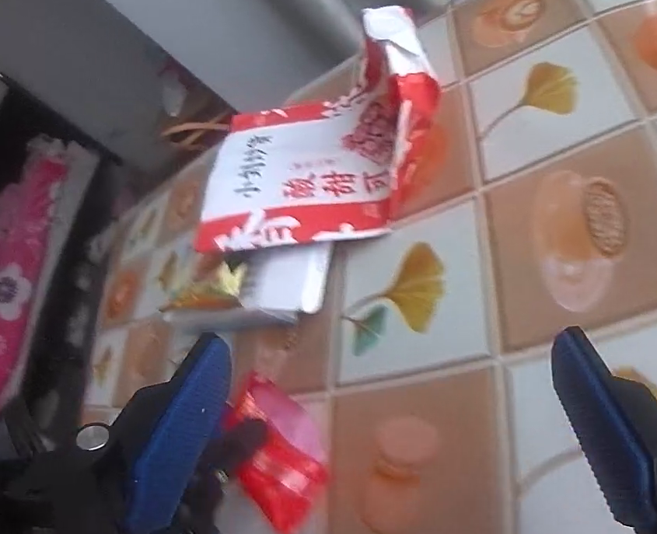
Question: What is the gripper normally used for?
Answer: It is used for grasping and holding objects.

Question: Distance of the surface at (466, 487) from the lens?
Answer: 17.9 cm

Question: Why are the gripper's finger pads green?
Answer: They're blue, not green.

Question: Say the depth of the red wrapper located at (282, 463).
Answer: 22.9 cm

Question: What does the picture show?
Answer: A gripper with two padded fingers is over a checkered, patterned surface holding a red and white package with Chinese writing, a small red packet and a few other items.

